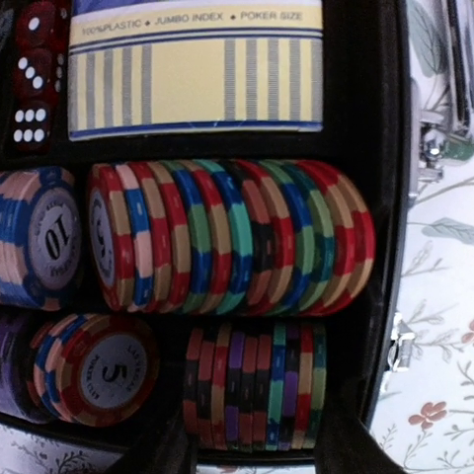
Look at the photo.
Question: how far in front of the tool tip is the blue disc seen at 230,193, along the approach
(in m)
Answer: About 0.005 meters, forward only.

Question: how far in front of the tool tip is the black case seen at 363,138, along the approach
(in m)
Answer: About 0.012 meters, forward only.

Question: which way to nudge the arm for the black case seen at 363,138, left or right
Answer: right

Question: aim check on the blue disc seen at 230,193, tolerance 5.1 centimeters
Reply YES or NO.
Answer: NO

